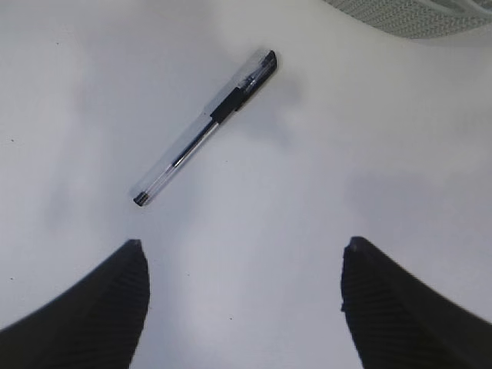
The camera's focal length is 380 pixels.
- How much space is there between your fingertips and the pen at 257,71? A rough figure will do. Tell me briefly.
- About 19 cm straight-line.
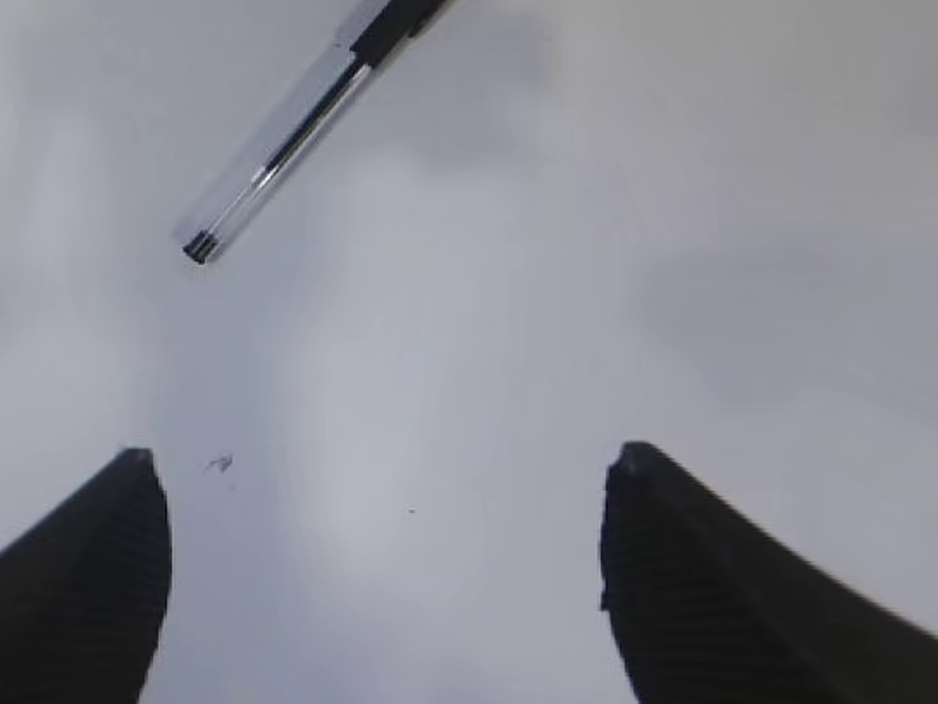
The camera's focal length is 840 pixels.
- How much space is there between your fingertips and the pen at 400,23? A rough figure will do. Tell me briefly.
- About 18 cm straight-line.
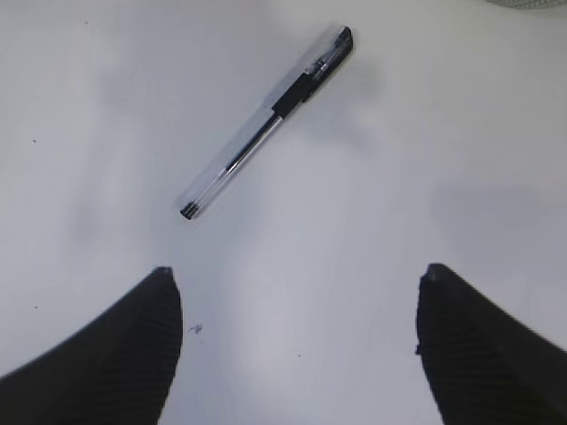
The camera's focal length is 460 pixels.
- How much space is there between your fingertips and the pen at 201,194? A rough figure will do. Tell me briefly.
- About 17 cm straight-line.
